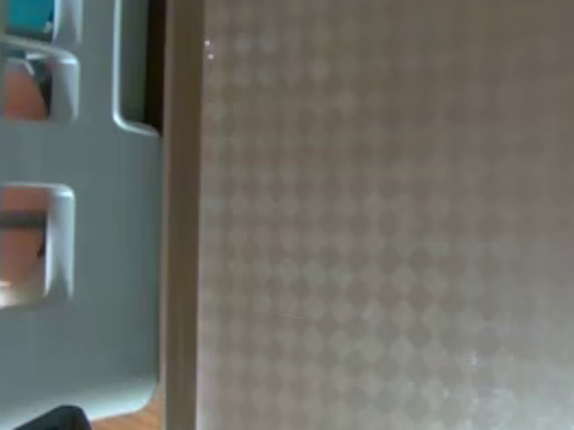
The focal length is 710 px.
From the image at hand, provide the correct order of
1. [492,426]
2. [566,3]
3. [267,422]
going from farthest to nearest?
[267,422]
[492,426]
[566,3]

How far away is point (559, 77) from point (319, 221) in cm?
14.3

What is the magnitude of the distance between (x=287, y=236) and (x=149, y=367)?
5.10 inches

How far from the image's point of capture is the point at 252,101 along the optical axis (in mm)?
401

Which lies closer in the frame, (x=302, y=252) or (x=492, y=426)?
(x=492, y=426)

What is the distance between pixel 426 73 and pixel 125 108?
183 millimetres

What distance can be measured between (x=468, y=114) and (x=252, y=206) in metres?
0.14

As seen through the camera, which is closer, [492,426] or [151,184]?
[492,426]

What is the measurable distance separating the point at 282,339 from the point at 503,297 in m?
0.13

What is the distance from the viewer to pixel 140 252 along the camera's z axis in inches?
17.31

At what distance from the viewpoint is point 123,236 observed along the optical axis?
1.414 feet

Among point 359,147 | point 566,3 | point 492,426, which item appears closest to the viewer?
point 566,3

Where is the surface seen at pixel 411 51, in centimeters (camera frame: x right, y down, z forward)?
(6.0, -7.9, 33.7)

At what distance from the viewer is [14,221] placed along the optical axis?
392 millimetres

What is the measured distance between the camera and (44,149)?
39.5 cm

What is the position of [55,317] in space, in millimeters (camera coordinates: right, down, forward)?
(-117, 54, 403)

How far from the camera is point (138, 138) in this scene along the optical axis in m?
0.43

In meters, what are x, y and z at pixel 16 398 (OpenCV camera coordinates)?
(-0.132, 0.092, 0.390)

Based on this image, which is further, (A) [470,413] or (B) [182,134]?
(B) [182,134]

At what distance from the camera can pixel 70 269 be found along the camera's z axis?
0.41 metres

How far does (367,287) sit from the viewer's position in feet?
1.16

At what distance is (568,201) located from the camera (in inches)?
11.32

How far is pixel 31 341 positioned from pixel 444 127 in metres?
0.24
